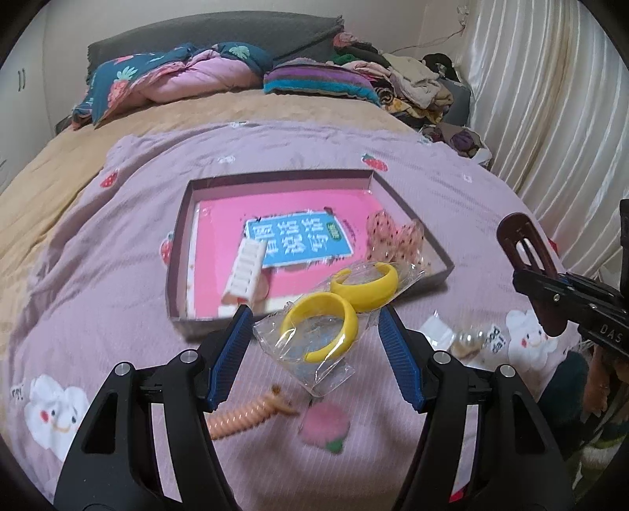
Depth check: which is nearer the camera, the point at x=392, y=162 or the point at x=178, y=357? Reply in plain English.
Of the point at x=178, y=357 and the point at x=392, y=162, the one nearer the lens is the point at x=178, y=357.
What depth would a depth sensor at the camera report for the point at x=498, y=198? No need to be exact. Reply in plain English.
The point at x=498, y=198 lies at roughly 49 cm from the camera.
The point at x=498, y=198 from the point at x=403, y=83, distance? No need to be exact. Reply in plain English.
In the real scene, the point at x=498, y=198 and the point at x=403, y=83 are separated by 139 cm, point to point.
